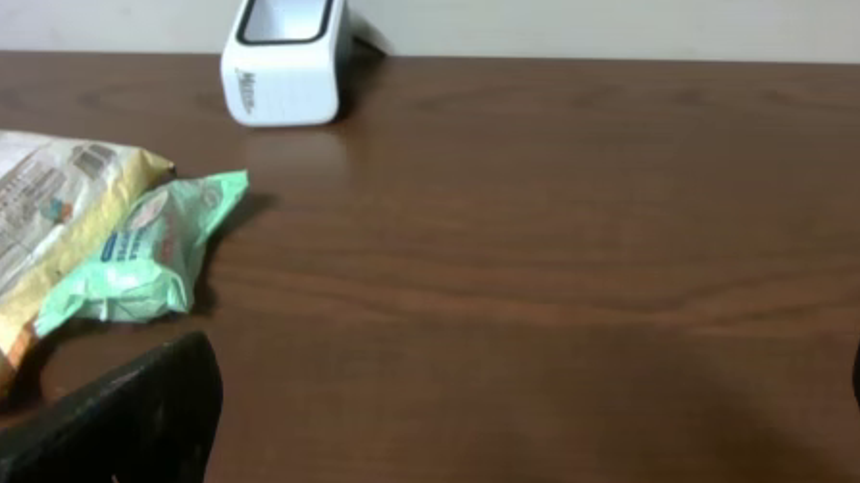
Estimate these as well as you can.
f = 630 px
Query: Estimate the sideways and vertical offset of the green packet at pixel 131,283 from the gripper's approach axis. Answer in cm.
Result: You'd move 19.4 cm left and 11.3 cm down.
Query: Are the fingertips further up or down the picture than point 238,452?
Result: The fingertips are further up in the picture.
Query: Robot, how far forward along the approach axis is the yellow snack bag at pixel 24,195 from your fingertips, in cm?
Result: 21.7 cm.
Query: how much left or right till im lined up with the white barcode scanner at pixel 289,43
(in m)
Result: That's 0.184 m left.
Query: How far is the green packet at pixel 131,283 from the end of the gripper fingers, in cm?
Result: Looks like 28.6 cm.
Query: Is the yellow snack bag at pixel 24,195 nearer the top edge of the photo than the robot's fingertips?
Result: Yes.
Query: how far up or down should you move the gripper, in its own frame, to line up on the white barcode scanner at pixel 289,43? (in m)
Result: Move the gripper 0.049 m down.
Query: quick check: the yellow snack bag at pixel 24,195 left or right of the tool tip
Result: Left, no doubt.
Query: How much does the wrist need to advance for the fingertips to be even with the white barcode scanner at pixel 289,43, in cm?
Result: Close to 39.8 cm.
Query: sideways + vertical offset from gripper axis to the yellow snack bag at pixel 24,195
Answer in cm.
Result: Go 26.9 cm left and 8.5 cm down.
